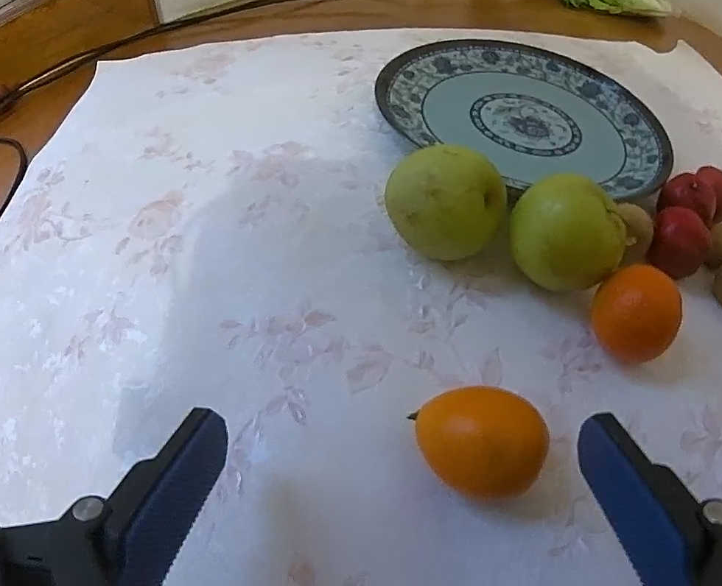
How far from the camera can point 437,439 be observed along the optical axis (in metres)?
0.114

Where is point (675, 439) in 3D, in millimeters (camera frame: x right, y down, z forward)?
(113, 54, 129)

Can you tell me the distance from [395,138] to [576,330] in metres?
0.135

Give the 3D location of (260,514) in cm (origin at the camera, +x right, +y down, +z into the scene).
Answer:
(-3.1, 6.7, 12.2)

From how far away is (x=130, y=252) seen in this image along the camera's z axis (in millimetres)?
184

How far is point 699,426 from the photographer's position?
0.130m

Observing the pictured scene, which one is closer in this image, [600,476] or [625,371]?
[600,476]

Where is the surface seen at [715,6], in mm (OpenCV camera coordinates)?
(542, -455, 433)

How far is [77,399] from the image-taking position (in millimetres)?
143

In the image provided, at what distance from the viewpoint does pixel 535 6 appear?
1.321 ft

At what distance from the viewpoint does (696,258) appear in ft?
0.517

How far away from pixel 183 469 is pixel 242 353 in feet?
0.221

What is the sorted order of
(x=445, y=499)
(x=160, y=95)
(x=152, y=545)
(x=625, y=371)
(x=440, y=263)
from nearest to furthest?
(x=152, y=545), (x=445, y=499), (x=625, y=371), (x=440, y=263), (x=160, y=95)

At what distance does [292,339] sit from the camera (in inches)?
6.24

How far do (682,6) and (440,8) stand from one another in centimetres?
48.9

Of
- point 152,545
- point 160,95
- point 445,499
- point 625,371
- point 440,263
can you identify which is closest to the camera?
point 152,545

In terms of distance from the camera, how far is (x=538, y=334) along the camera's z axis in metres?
0.158

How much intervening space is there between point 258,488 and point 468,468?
0.064 meters

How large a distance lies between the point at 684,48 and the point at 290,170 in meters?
0.441

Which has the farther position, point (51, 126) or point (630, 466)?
point (51, 126)

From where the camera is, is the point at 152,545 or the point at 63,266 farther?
the point at 63,266

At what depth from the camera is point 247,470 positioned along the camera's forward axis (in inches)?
5.16

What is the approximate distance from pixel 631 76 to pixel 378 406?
1.106 feet
